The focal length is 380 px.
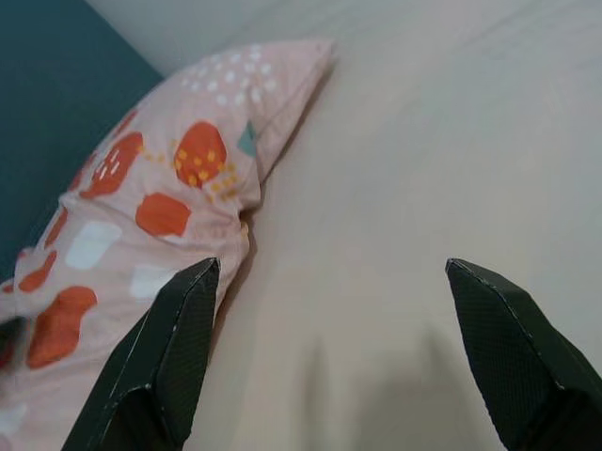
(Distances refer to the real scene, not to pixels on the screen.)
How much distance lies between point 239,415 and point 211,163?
244 mm

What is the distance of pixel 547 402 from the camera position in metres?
0.07

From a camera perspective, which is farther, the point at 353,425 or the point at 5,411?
the point at 5,411

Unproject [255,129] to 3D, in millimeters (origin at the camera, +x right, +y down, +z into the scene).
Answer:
(-53, -106, 444)

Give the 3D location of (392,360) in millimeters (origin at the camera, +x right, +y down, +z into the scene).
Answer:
(56, 85, 228)

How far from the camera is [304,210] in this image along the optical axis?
1.223 feet

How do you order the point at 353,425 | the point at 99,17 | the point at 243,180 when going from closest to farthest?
the point at 353,425
the point at 243,180
the point at 99,17

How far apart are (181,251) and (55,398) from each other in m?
0.15

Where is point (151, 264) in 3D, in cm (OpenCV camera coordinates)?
(-13.6, 4.1, 34.5)

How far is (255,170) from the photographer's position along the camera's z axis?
0.43 m

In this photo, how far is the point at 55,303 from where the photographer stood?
0.33 m

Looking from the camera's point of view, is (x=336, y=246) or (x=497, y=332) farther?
(x=336, y=246)

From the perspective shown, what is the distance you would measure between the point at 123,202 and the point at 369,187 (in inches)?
9.57

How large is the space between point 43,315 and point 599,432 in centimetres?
38.8

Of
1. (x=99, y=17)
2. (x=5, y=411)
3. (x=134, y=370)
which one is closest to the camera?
(x=134, y=370)

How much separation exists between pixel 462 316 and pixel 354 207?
22.9 centimetres

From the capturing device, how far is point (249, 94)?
441mm

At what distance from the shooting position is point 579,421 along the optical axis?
65 millimetres

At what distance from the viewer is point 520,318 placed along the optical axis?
0.08 metres

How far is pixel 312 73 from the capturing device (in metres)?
0.48

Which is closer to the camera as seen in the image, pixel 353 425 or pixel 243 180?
pixel 353 425

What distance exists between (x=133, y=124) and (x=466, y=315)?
0.46 metres

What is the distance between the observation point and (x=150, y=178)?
390mm
